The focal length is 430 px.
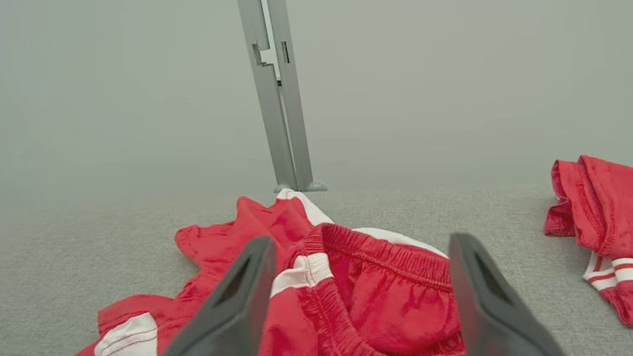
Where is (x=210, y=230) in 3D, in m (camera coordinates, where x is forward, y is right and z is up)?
(0.399, -0.095, -0.048)

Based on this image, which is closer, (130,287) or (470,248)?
(470,248)

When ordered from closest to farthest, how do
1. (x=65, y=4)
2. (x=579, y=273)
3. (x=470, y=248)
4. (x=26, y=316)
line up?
(x=470, y=248) → (x=579, y=273) → (x=26, y=316) → (x=65, y=4)

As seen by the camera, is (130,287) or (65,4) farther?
(65,4)

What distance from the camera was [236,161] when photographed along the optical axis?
0.86 meters

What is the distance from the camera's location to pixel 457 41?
701mm

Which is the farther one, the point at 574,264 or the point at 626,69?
the point at 626,69

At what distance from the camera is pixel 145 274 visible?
37.6 cm

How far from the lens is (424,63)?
724 millimetres

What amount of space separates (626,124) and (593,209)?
0.50m

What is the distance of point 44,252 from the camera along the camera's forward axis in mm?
448

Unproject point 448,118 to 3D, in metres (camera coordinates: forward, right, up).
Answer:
(0.751, 0.230, 0.102)

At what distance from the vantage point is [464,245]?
98 millimetres

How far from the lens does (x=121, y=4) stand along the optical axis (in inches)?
30.81

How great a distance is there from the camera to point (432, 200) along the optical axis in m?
0.45

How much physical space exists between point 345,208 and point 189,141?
1.660ft

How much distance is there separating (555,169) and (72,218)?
53.2 centimetres

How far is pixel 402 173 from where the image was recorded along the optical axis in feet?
2.65

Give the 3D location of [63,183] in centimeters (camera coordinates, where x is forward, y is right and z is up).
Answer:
(95.3, -53.5, -1.4)

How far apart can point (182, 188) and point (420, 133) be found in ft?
1.60

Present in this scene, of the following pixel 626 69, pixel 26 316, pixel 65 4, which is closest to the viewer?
pixel 26 316

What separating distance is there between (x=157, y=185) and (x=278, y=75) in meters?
0.35
